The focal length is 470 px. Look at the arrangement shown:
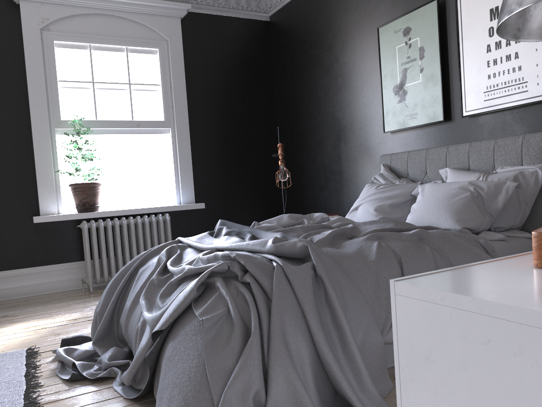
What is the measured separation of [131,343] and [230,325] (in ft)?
3.90

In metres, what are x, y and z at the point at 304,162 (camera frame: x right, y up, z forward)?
(0.45, 0.67, 6.34)

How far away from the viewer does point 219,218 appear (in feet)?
21.3

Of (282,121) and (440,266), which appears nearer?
(440,266)

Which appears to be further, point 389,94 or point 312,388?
point 389,94

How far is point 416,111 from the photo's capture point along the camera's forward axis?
4437 millimetres

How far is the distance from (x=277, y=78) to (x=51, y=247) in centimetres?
377

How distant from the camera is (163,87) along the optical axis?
5999mm

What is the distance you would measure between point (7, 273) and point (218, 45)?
3.92 meters

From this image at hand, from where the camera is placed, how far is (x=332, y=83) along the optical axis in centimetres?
564

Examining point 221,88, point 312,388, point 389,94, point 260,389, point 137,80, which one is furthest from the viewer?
point 221,88

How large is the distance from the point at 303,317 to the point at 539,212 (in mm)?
2218

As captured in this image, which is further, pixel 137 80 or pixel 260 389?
pixel 137 80

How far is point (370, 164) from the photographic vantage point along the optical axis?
515 centimetres

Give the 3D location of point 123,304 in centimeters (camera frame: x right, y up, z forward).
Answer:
(-101, -62, 319)

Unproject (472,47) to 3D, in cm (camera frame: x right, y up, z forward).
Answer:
(165, 135, 384)

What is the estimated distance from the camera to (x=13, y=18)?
17.4 ft

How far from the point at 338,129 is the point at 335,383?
4042 mm

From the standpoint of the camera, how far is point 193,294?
2.20 metres

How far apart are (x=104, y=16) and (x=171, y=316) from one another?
187 inches

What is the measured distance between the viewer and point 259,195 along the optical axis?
22.3 feet

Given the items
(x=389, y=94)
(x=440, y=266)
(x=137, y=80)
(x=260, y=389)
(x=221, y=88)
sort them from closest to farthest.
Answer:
(x=260, y=389) → (x=440, y=266) → (x=389, y=94) → (x=137, y=80) → (x=221, y=88)

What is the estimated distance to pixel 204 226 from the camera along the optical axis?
21.0 ft
